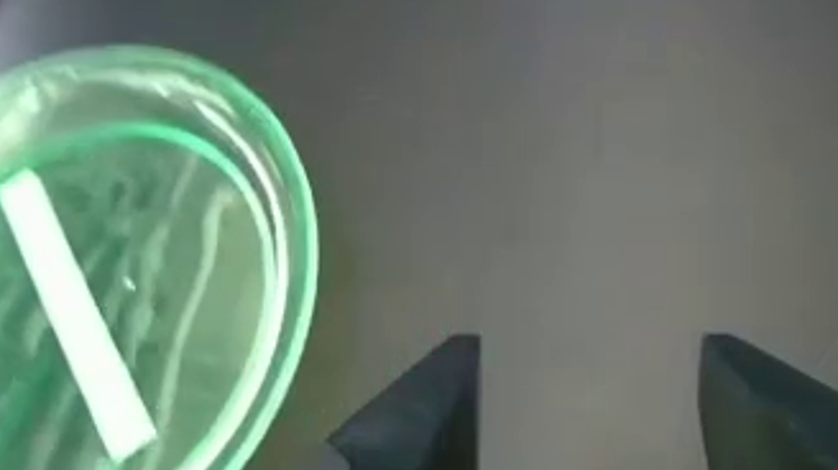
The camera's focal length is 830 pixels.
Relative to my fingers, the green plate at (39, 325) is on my left.
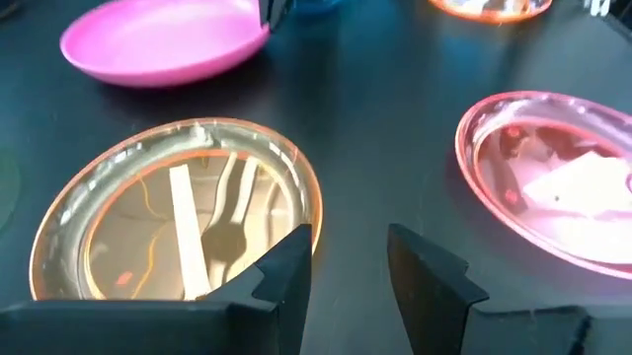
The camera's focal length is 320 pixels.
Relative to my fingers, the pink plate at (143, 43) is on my left.
